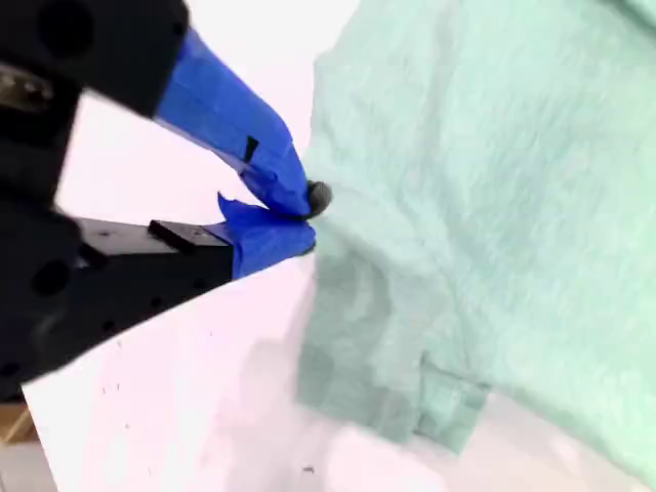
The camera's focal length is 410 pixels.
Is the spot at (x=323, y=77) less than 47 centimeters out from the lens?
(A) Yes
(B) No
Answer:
(A)
